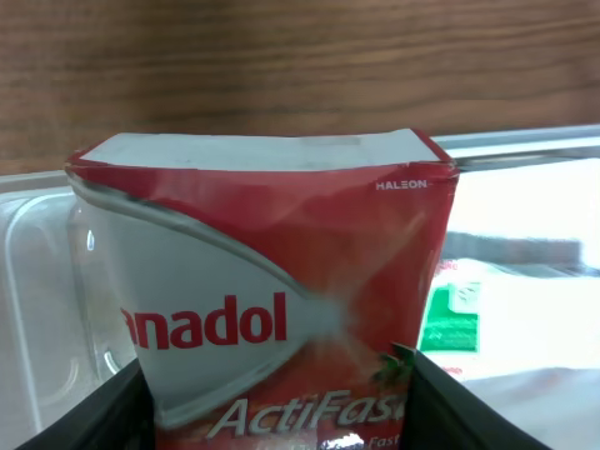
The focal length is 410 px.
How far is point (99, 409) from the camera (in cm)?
6.5
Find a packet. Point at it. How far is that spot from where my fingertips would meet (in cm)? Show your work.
Where the fingertips would meet: pixel (267, 369), depth ≈ 9.5 cm
Packet: pixel (271, 235), depth ≈ 6.5 cm
Ahead = object depth − fingertip depth = 6.5 − 9.5 = -3.0 cm
Right of the fingertips ≈ 0.1 cm
Down from the fingertips ≈ -3.2 cm
Total distance = √(ahead² + right² + down²) = √((-3.0)² + 0.1² + (-3.2)²) = 4.4 cm
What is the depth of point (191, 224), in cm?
6.4
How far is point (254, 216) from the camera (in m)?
0.064
